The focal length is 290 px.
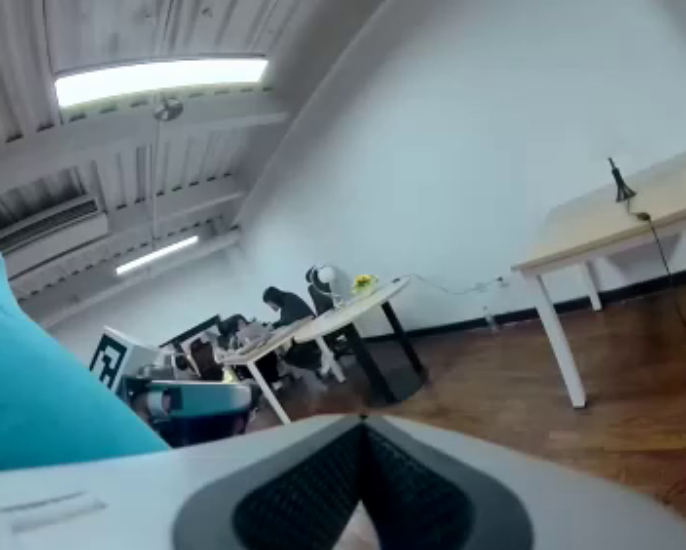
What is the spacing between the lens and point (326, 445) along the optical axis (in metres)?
0.086

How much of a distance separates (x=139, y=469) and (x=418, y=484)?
0.251ft

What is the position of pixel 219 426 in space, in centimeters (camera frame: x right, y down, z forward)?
(-12.3, 14.9, 26.3)

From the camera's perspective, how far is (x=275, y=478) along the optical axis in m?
0.068

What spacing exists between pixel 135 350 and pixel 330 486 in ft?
1.042

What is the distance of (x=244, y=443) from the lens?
3.39 inches

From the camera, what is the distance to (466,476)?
0.066 meters

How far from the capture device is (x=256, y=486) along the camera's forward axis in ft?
0.206

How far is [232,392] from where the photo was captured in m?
0.261

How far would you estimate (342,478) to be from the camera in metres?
0.090

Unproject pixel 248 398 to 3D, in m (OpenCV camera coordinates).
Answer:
(-0.088, 0.114, 0.256)

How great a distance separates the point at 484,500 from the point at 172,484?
0.246 feet

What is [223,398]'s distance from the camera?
25.9 cm

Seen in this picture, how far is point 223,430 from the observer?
265 millimetres

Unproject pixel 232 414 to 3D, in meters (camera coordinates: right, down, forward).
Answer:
(-0.104, 0.131, 0.255)

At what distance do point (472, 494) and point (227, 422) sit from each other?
0.261 m
